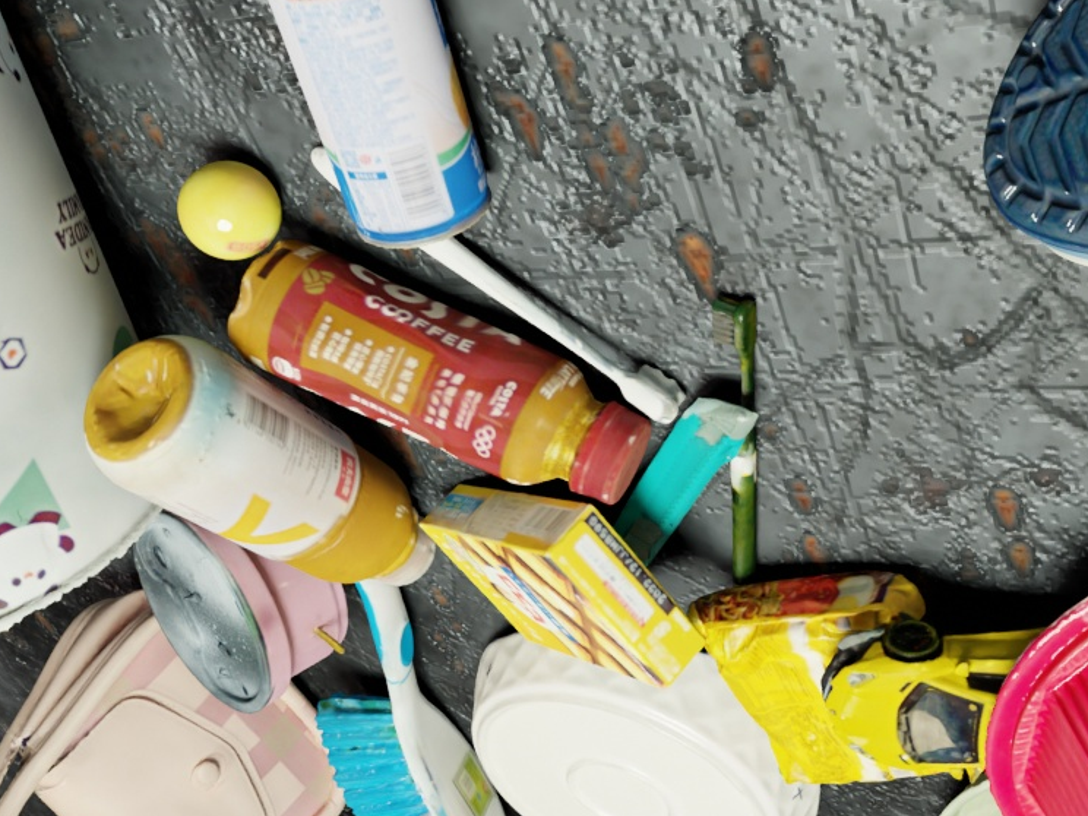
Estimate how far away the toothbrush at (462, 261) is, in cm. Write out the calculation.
Edge pixels: (316, 146), (678, 412)
True size across the view ~ 18.4 cm
Size in pixels = sqrt((678 - 316)**2 + (412 - 146)**2) = 449 px
Focal length ~ 1340 px
Depth = focal length * true size / size in pixels = 1340 * 18.4 / 449 = 54.9 cm
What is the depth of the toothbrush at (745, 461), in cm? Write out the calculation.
Edge pixels: (734, 296), (738, 584)
True size across the view ~ 12.3 cm
Size in pixels = sqrt((738 - 734)**2 + (584 - 296)**2) = 288 px
Depth = focal length * true size / size in pixels = 1340 * 12.3 / 288 = 57.2 cm
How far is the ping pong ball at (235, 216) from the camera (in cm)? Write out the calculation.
Edge pixels: (176, 210), (281, 210)
True size across the view ~ 4.3 cm
Size in pixels = 281 - 176 = 105 px
Depth = focal length * true size / size in pixels = 1340 * 4.3 / 105 = 54.9 cm
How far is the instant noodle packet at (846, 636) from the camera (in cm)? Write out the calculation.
Edge pixels: (709, 654), (976, 656)
True size across the view ~ 12.3 cm
Size in pixels = sqrt((976 - 709)**2 + (656 - 654)**2) = 267 px
Depth = focal length * true size / size in pixels = 1340 * 12.3 / 267 = 61.7 cm
